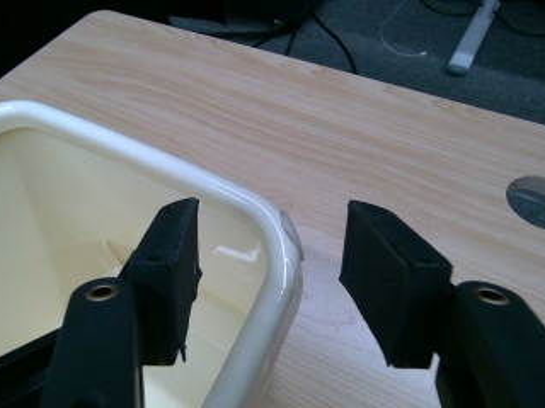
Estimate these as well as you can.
- What's the z-distance of pixel (24, 332) from the camera? Give it in cm. Round it. Leave out the unit.
= 21
- Tell me whether pixel (365, 17) is closer to the camera than pixel (462, 51). Answer yes or no.
= No
- How far back from the lens is pixel (45, 73)? Give it in cm. Round it. Leave out the unit.
= 41
- Compute the depth of pixel (60, 201) in camera coordinates. Give it in cm. Round it. Leave out the unit.
= 19
- Distance, pixel (60, 201) to pixel (462, 51)? Give it in cm. Round it. Leave out the unit.
= 151
- How much distance separates the camera from pixel (232, 213)? Give it in cm. Round it. Leave out the unit.
= 13
- More than 71 cm between the camera and pixel (346, 164)? Answer yes or no.
= No
- Work out how far pixel (365, 17) is from pixel (45, 73). Give it in cm. Round it. Leave out the unit.
= 147
